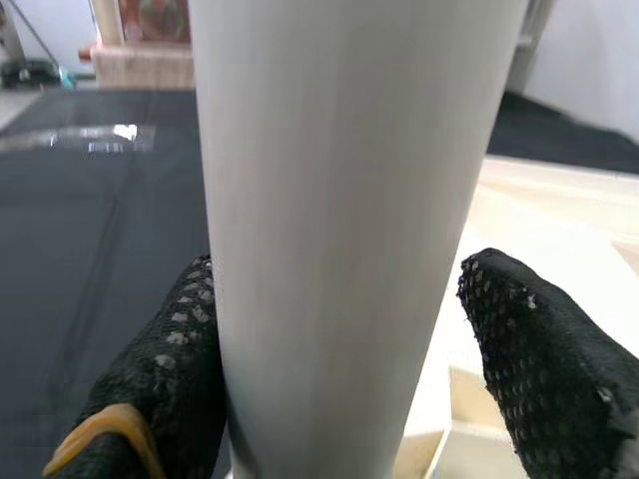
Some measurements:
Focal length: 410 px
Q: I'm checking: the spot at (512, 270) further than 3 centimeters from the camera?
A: yes
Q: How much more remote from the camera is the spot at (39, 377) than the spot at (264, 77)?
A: By about 13.5 centimeters.
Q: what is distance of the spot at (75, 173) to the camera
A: 33.3 centimeters from the camera.
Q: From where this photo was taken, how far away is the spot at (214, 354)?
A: About 6.7 centimeters.
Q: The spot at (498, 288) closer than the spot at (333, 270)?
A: no
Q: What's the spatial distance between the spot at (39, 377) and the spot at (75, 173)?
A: roughly 20.9 centimeters
